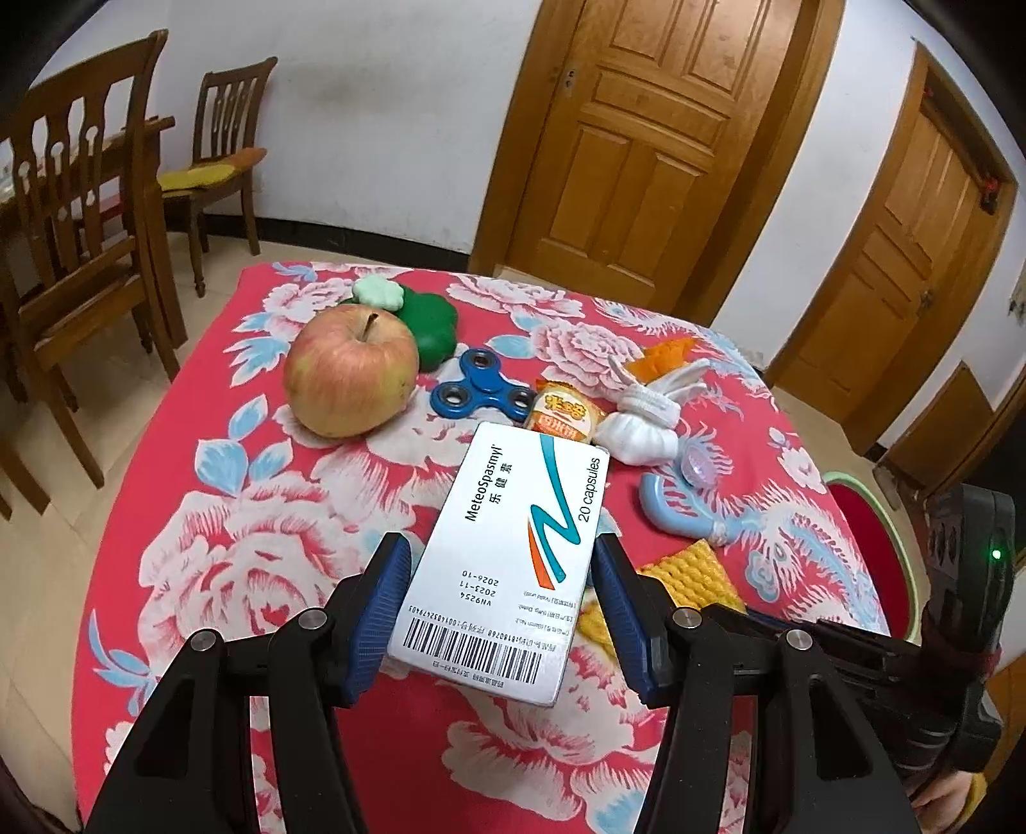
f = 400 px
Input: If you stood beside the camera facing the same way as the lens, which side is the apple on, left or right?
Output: Left.
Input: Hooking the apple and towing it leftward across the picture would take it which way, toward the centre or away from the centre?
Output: Away from the centre.
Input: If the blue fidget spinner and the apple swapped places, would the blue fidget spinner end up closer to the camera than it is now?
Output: Yes.
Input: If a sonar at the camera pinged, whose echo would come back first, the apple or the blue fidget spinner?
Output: The apple.
